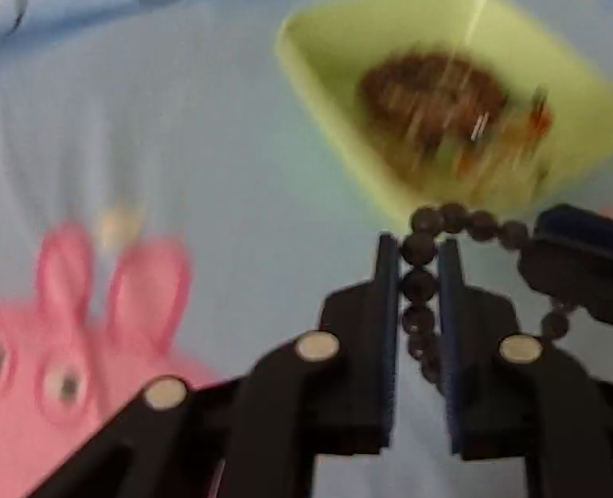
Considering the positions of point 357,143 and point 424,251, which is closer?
point 424,251

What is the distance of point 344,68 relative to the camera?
0.294 meters

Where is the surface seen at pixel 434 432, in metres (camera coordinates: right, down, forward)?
(0.051, 0.082, 0.200)

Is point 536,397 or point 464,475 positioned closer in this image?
point 536,397

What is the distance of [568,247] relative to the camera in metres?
0.126

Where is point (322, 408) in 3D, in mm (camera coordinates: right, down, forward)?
(1, 25, 74)

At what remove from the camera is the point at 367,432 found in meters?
0.070

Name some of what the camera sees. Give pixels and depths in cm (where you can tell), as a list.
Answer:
- lime-green plastic tray (591, 95): 25.8 cm
- dark round-bead bracelet (456, 223)

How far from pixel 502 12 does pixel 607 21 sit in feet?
0.673

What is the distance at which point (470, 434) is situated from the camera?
6.7cm

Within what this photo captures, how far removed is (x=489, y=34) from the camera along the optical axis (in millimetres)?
303

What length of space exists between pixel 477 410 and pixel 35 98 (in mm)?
322

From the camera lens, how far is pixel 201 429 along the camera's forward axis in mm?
74

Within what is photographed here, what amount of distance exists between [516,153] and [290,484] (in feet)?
0.878

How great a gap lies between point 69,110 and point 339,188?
0.591 ft

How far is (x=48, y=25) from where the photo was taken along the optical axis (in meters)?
0.307

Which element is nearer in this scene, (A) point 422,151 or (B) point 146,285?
(B) point 146,285

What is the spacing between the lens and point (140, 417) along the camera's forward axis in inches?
2.74
